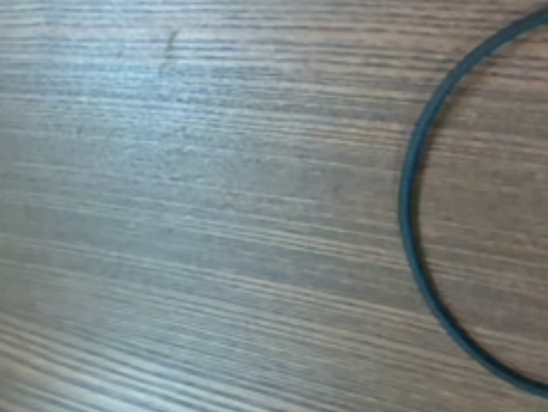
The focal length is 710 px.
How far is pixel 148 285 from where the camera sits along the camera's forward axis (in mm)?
295

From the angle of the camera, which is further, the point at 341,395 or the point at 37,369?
the point at 37,369

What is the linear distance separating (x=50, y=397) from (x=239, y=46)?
0.184 meters

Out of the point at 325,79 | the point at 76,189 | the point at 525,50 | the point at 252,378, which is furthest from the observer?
the point at 76,189

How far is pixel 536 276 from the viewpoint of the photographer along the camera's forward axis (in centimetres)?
24.5

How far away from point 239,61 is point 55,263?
0.407 feet

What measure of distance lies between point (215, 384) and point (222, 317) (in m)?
0.029

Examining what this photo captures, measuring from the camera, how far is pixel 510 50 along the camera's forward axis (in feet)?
0.795

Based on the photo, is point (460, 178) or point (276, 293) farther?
point (276, 293)

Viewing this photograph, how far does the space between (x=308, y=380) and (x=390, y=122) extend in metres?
0.101

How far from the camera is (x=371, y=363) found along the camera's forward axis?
0.871 feet

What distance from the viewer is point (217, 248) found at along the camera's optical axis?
0.283 m

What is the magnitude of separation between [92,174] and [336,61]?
0.374 ft

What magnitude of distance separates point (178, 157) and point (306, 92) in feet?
0.190

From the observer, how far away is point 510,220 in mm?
246

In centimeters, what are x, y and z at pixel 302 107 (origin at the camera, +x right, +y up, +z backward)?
(0.9, 3.6, -26.7)

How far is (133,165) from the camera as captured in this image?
0.961ft

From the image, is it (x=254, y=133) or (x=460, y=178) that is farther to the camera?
(x=254, y=133)

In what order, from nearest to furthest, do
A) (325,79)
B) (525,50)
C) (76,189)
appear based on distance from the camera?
(525,50) → (325,79) → (76,189)

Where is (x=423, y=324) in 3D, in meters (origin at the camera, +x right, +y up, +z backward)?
(0.052, -0.042, -0.258)

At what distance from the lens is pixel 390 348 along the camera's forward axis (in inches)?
10.33

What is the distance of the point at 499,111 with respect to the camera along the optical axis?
245 mm

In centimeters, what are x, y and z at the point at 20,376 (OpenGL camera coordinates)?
(-12.4, -8.3, -32.5)
